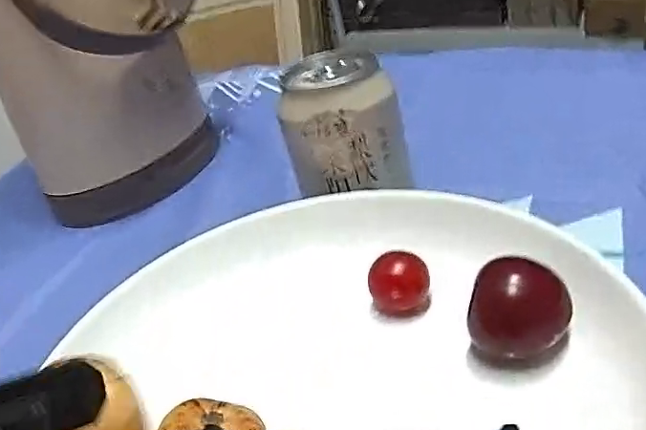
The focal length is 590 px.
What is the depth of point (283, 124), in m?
0.298
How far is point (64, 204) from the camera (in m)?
0.410
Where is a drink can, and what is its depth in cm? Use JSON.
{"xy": [345, 124], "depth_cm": 28.2}
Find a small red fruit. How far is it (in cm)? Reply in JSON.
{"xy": [399, 284], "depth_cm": 24.8}
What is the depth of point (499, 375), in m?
0.225
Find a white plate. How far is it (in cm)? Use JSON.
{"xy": [636, 354], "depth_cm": 19.4}
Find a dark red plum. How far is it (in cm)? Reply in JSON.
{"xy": [519, 308], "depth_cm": 20.7}
